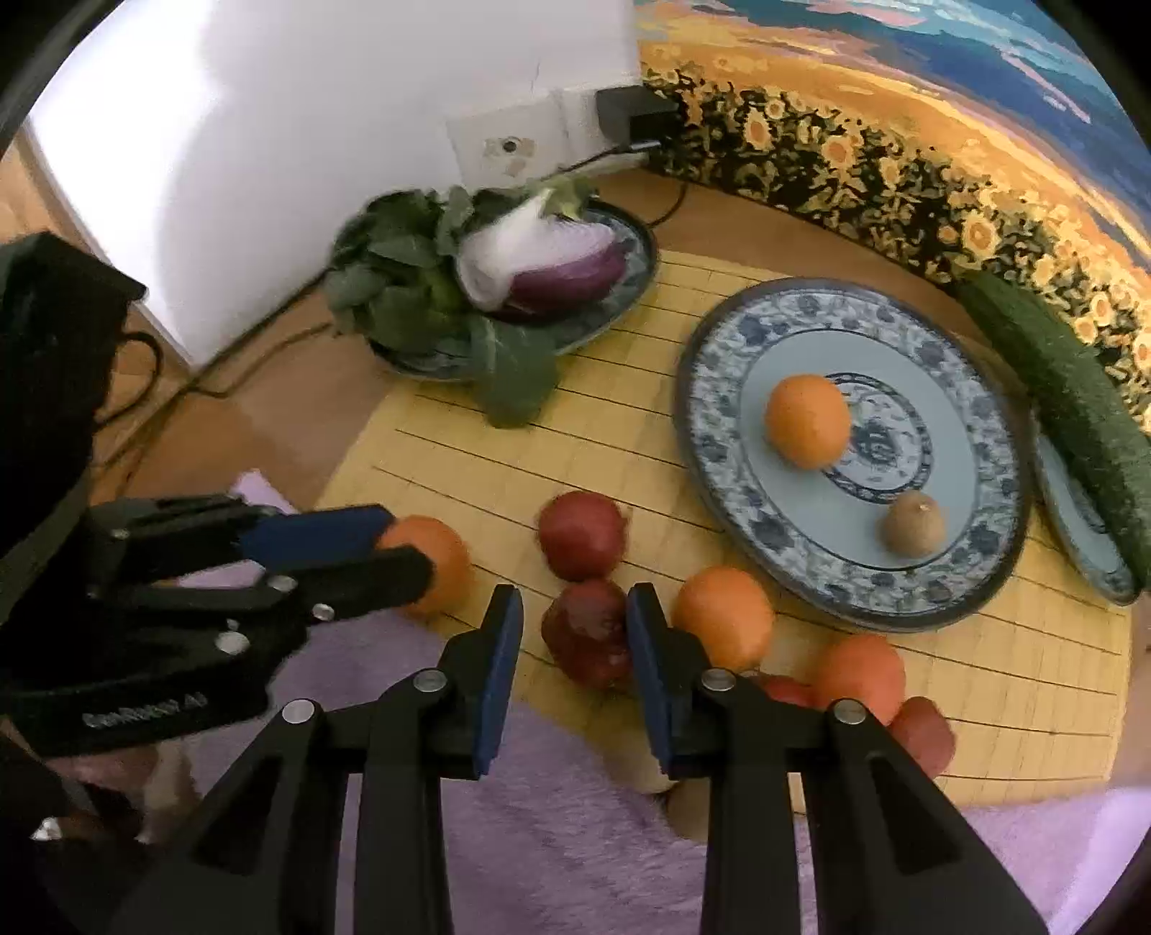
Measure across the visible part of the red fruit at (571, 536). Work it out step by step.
Physical size ≈ 2.8 cm
Endpoints: (537, 536), (626, 536)
Size in the image = 626 - 537 = 89 px
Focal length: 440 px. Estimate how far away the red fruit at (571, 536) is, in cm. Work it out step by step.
Distance = focal length × physical size / size in the image = 440 × 2.8 / 89 = 13.8 cm
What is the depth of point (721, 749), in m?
0.064
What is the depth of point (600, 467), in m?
0.179
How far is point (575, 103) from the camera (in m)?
0.259
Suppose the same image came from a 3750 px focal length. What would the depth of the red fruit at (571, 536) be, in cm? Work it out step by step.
Distance = focal length × physical size / size in the image = 3750 × 2.8 / 89 = 118.0 cm
